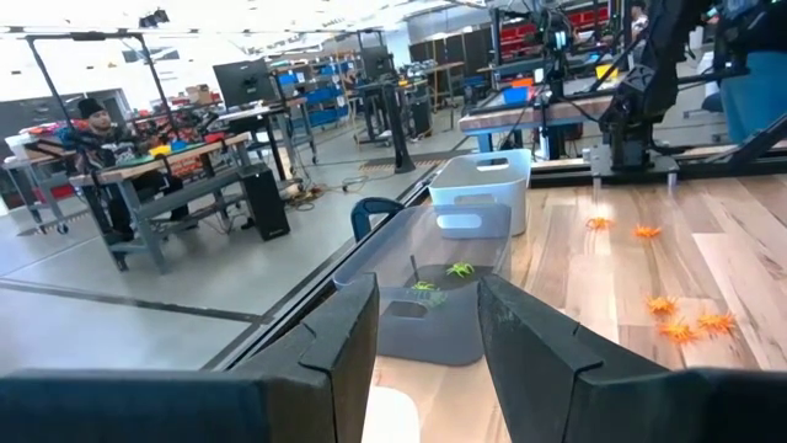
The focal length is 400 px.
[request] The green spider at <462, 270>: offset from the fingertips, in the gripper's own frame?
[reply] 7.0 cm to the right, then 16.2 cm down, then 34.2 cm forward
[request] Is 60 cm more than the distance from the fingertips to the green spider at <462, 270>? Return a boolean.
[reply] true
